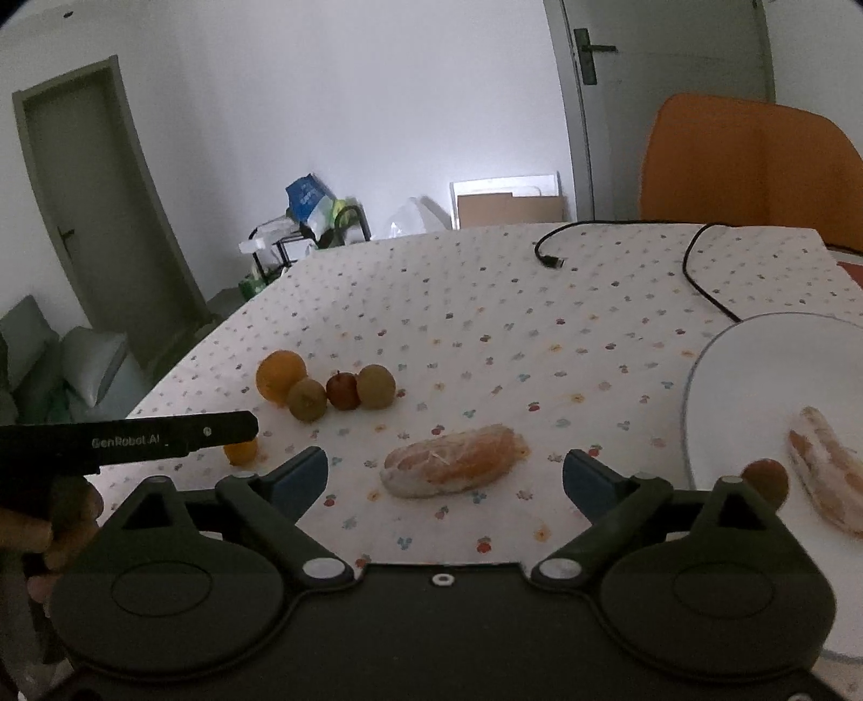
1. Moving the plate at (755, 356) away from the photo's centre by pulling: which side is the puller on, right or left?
Right.
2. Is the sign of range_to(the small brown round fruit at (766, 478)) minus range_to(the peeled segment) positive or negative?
Negative.
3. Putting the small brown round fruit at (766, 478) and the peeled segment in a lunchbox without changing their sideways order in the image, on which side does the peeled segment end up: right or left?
Left.
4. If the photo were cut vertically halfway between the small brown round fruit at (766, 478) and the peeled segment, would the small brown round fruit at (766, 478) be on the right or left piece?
Right.
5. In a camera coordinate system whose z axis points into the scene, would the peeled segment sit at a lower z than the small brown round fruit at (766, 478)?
No.
